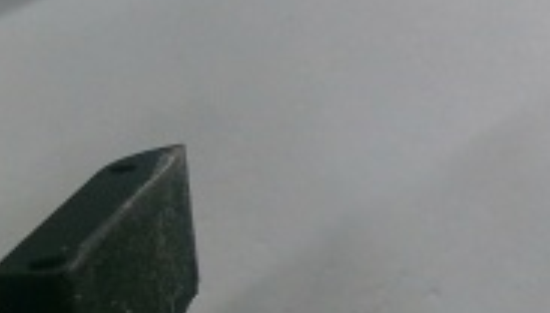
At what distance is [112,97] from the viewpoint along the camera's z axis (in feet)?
0.527

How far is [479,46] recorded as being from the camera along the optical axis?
0.525 ft

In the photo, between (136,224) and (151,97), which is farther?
(151,97)

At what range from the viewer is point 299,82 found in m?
0.159

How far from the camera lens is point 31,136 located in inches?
6.22

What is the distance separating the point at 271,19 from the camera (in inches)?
6.58

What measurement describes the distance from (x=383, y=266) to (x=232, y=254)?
0.106 feet

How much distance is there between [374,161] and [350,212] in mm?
14

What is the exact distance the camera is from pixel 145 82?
6.37 inches

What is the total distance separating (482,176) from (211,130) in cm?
6.3

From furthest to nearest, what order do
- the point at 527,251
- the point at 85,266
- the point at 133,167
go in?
the point at 527,251
the point at 133,167
the point at 85,266

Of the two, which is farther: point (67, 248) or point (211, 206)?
point (211, 206)

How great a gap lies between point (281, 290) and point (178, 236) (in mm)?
41

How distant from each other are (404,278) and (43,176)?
3.23 inches

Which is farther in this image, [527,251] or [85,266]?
[527,251]

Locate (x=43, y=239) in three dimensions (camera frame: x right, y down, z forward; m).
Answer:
(-0.026, 0.010, 0.081)

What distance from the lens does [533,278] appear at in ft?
0.441

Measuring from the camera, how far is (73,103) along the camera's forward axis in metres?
0.161

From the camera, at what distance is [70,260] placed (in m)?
0.075

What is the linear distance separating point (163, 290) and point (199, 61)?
0.078 m

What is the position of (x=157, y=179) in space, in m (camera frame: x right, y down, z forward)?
(-0.016, 0.003, 0.097)

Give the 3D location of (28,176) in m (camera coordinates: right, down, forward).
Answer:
(-0.053, 0.005, 0.154)

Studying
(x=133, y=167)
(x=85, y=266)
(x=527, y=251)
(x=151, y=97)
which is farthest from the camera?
(x=151, y=97)
